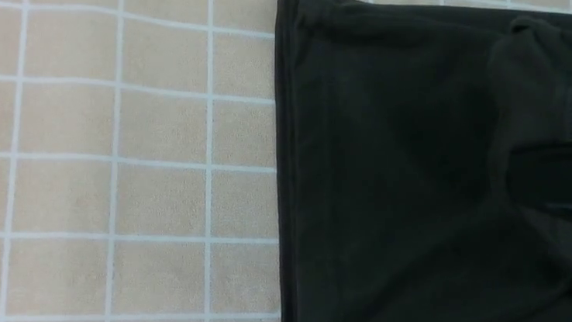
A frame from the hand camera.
Tell me the distance from the viewpoint to the point at column 172, row 191. Answer in cm. Digits only.
=> 37.5
How far does the camera sit from the point at column 411, row 270? Answer in cm. Digits only.
=> 36.6
Compute the depth of the point at column 60, row 58 in camera coordinates. Answer in cm. Digits only.
=> 38.0
Give me the range from the camera to the point at column 277, row 306. Answer in cm. Digits only.
=> 37.2
How much distance separates the camera from the point at column 78, row 151? Answer in cm. Digits only.
=> 36.8
How far does the point at column 78, row 151 sit from the point at column 4, row 318? Answer in cm. Digits only.
=> 8.9
